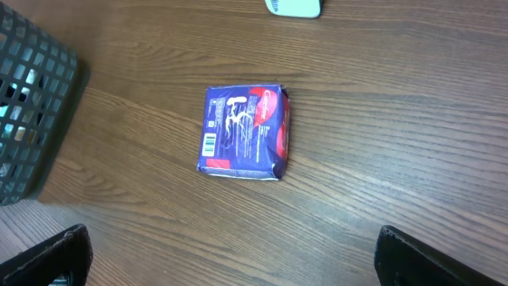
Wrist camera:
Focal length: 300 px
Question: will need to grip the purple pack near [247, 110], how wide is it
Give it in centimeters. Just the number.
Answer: 12.5

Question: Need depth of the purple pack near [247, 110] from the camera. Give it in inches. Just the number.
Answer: 15.9

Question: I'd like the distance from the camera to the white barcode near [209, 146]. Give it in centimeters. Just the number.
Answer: 42.3

